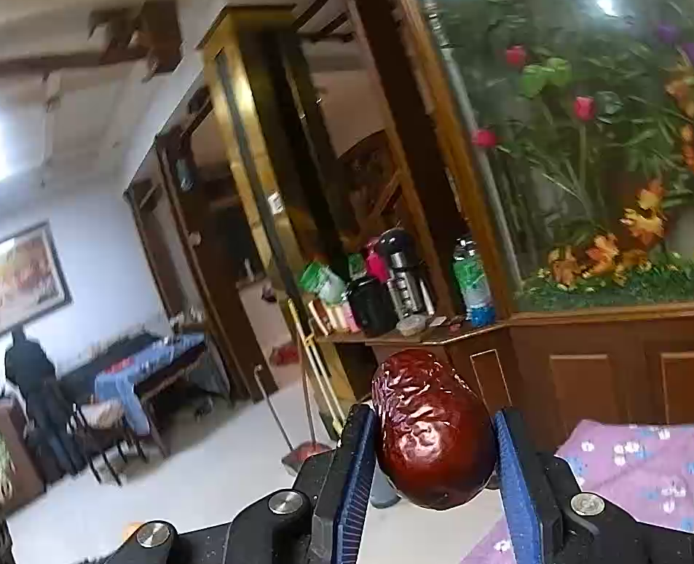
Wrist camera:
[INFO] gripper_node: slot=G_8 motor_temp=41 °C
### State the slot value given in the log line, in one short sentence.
The slot value is G_8.

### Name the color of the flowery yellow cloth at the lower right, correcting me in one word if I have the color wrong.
Purple

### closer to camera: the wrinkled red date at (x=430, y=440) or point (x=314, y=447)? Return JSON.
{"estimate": "wrinkled red date at (x=430, y=440)"}

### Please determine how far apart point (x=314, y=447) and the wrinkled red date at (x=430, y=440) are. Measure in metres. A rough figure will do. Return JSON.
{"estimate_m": 2.5}

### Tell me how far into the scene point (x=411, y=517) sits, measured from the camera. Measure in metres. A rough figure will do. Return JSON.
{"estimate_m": 1.7}

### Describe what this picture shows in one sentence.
A gripper holds a wrinkled red date in a tilted view of a room with a glass-fronted display of artificial-looking flowers, a cluttered wooden counter, and a table with a blue cloth in the background.

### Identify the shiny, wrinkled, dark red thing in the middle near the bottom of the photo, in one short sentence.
It is a dried red date.

